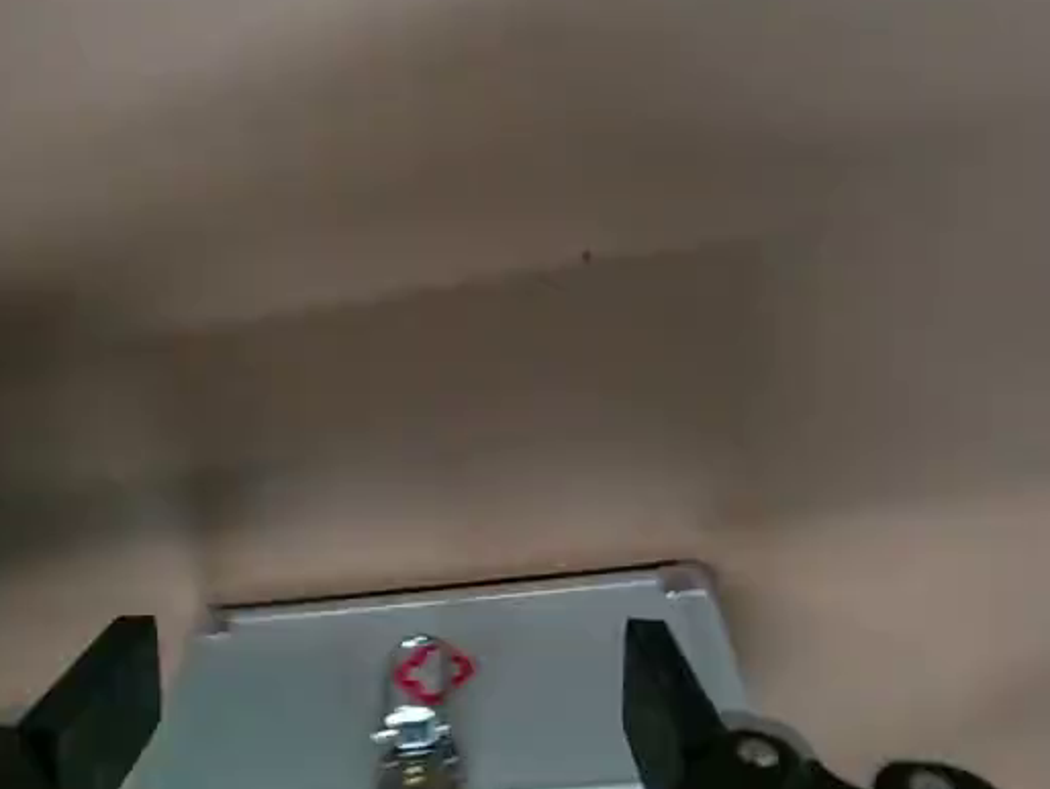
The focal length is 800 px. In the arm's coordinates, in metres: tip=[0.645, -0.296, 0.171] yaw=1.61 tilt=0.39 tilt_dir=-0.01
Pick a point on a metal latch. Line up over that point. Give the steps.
Metal latch: at (419, 765)
Going straight down, the gripper lands at: (433, 284)
Gap right in the picture ≈ -0.003 m
Gap up in the picture ≈ -0.145 m
Picture right, in the arm's axes = (cos(yaw), sin(yaw)) = (cos(1.61), sin(1.61)) = (-0.039, 0.999)
Picture up, in the arm's axes = (-sin(yaw), cos(yaw)) = (-0.999, -0.039)
Move = gap right * picture right + gap up * picture up = -0.003 * (-0.039, 0.999) + (-0.145) * (-0.999, -0.039) = (0.145, 0.003) m
Goal = tip + move = (0.645, -0.296) + (0.145, 0.003) = (0.790, -0.293) m
Distance to move = sqrt(0.145^2 + 0.003^2) = 0.145 m
Lined up to begin with (within 0.02 m)? 0.145 >= 0.02, so no
